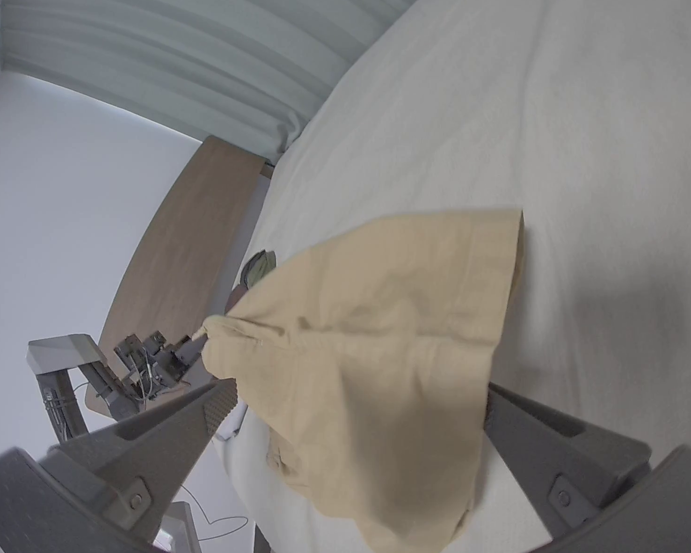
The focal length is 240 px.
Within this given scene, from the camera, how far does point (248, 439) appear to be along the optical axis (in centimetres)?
39.8

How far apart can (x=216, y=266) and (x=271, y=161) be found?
726 mm

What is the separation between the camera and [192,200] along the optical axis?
105.6 centimetres

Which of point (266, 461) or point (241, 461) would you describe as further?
point (241, 461)

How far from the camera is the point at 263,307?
30.3 centimetres

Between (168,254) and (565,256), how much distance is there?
1.235 metres

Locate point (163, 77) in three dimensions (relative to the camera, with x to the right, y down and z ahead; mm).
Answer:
(-948, -1001, 820)

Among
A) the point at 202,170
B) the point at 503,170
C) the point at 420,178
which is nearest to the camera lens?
the point at 503,170

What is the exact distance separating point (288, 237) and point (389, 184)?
14.13 inches

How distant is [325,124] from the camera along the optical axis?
2.404 ft

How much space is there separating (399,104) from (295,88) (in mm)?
973

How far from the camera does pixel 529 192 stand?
0.130 meters

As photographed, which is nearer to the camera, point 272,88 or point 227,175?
point 272,88

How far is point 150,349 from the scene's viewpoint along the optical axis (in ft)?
1.139

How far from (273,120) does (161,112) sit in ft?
2.233

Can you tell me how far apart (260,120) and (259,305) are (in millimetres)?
1234

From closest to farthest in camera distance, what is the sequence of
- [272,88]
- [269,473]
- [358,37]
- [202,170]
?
[269,473] < [358,37] < [272,88] < [202,170]

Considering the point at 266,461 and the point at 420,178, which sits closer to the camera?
the point at 420,178

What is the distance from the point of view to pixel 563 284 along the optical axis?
103 millimetres

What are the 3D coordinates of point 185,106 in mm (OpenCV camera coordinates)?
(-876, -906, 983)

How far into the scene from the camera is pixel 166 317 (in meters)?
0.865

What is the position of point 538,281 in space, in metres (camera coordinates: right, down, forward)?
(0.110, 0.005, 0.116)

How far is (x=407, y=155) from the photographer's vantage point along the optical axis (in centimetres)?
26.8
